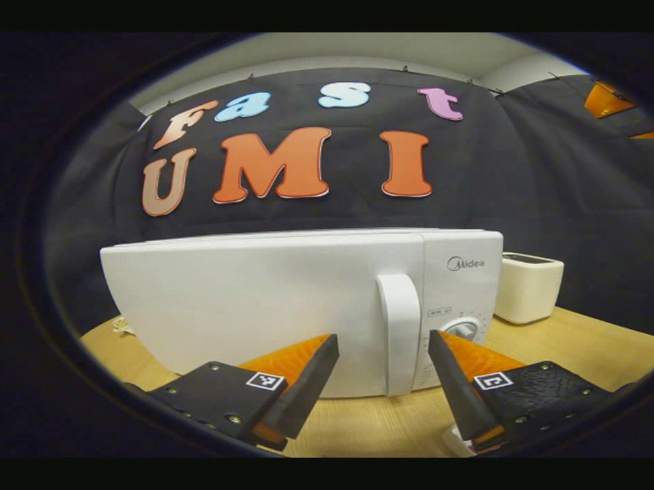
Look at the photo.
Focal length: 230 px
> checking depth order, the boxy white microwave oven at (302,308) or the white vertical door handle at (400,329) nearer the camera?
The white vertical door handle.
> checking depth order, the surface at (389,363) or the surface at (557,272) nearer the camera?
The surface at (389,363).
> checking depth order, the surface at (335,217) or the surface at (326,289) nearer the camera?
The surface at (326,289).
> checking depth order, the surface at (332,256) or the surface at (271,118) nearer the camera?
The surface at (332,256).
> What's the z-distance of the surface at (465,370) from the camera? Roughly is fine.
74mm.
